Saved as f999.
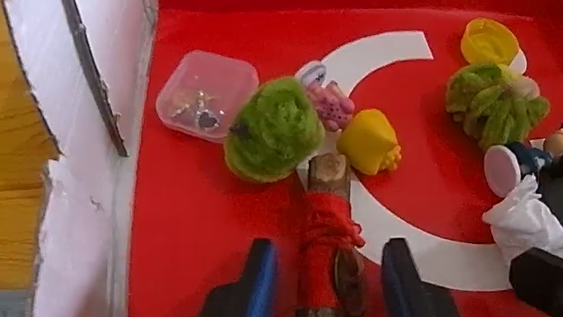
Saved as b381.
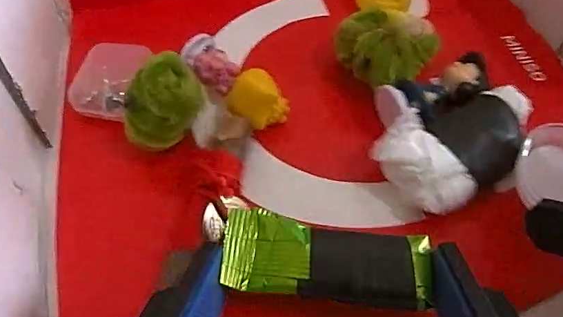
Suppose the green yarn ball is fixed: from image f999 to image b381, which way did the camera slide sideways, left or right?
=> right
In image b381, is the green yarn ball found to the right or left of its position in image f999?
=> left
